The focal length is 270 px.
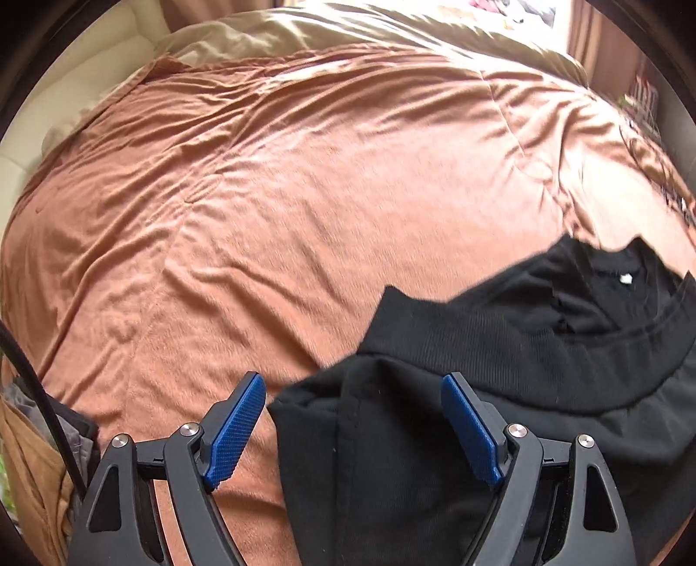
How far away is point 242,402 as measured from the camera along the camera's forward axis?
3.62 inches

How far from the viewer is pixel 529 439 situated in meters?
0.062

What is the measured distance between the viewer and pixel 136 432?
0.448 ft

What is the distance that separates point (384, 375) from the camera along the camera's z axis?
0.439ft

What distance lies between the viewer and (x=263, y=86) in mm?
340

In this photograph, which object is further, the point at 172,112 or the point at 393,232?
the point at 172,112

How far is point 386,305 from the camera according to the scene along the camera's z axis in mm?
166

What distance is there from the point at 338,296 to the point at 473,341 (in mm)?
91

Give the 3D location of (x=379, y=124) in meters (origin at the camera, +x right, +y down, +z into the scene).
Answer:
(0.037, -0.217, 0.278)

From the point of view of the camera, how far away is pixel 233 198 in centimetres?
23.9

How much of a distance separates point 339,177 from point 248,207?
0.091 meters

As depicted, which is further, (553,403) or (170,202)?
(170,202)

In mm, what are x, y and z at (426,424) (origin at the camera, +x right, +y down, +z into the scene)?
(40, 65, 125)

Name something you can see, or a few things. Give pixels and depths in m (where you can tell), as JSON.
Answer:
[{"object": "black sweater", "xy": [500, 348], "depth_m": 0.138}, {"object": "ribbed band", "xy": [522, 340]}, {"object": "orange-brown bedspread", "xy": [304, 196], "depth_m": 0.227}]

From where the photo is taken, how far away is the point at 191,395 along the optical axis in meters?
0.150

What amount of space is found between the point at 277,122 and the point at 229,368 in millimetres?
319

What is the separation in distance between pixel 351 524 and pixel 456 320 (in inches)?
5.11
